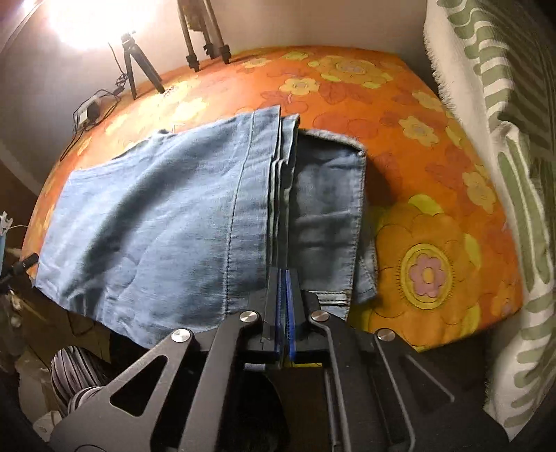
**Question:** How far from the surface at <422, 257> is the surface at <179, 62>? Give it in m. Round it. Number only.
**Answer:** 0.72

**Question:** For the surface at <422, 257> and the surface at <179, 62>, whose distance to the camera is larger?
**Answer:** surface at <179, 62>

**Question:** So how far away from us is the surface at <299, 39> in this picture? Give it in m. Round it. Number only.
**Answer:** 0.42

